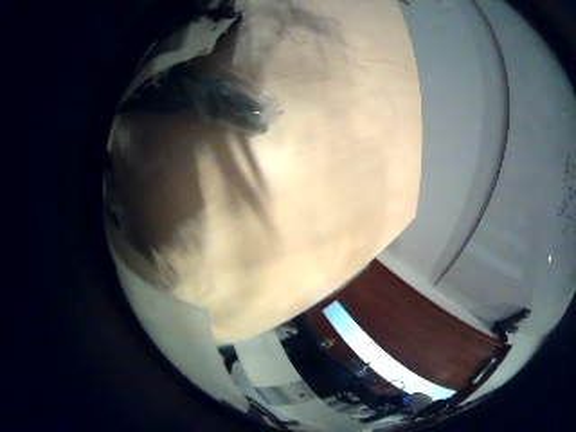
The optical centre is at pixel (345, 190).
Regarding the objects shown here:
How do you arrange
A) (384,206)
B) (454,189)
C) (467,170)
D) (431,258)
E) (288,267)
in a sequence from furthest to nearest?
(431,258) → (454,189) → (467,170) → (384,206) → (288,267)

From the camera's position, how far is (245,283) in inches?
2.94

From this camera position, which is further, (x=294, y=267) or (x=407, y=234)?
(x=407, y=234)

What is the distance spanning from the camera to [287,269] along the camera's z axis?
95mm

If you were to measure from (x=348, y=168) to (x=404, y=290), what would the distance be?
4.702 ft

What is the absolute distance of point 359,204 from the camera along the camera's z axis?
120 millimetres

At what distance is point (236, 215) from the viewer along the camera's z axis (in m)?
0.062

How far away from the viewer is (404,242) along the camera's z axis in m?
1.015

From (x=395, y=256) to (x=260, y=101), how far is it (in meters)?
1.490

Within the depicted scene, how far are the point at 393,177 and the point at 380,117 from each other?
6.4cm

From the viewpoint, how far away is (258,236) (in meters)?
0.074

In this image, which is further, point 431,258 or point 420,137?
point 431,258

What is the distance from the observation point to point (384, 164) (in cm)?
12.4

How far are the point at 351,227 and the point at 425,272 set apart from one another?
1.261 m

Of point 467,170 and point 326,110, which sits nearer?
point 326,110

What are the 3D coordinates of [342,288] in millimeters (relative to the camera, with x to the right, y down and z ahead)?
(-26, 1028, 1213)

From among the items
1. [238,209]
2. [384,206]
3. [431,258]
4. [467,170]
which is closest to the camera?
[238,209]

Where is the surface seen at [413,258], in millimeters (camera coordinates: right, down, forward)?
(581, 584, 1007)

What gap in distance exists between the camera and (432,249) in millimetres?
779

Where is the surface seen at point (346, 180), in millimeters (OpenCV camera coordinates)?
(1, -7, 102)

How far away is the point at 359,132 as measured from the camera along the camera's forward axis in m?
0.095

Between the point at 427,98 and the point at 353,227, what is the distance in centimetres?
61.1

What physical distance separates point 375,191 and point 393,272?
1.440 metres
